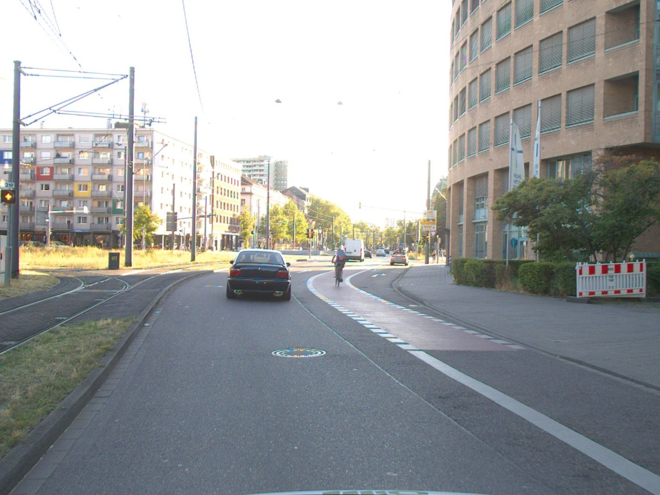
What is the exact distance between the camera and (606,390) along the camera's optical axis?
7.16m

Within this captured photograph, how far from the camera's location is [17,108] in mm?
23039

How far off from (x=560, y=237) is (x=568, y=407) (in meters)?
17.4

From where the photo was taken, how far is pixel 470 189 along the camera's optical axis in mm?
51596

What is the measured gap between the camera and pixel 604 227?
21451mm

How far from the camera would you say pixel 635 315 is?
582 inches

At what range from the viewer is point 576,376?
26.3 ft

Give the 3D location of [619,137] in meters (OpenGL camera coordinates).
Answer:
(15.19, 5.50, -34.68)

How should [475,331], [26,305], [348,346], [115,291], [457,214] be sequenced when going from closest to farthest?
[348,346]
[475,331]
[26,305]
[115,291]
[457,214]

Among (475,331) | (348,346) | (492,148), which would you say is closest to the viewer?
(348,346)

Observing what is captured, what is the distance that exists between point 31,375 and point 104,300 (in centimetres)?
1063

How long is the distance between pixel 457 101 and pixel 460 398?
53.2 metres

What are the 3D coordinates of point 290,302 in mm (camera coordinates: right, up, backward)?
(-1064, -1415, -18004)

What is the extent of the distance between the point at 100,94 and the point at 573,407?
16.8m

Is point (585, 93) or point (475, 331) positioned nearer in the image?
point (475, 331)

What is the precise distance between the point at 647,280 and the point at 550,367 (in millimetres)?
13006

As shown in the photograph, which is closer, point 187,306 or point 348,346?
point 348,346

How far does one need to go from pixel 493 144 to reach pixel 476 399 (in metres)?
41.6

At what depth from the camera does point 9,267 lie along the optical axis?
18989mm

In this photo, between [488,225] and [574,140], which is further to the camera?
[488,225]

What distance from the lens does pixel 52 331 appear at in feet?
35.2

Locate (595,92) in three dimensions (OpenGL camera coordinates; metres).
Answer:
(14.57, 8.15, -36.36)

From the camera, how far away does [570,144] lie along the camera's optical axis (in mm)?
37949
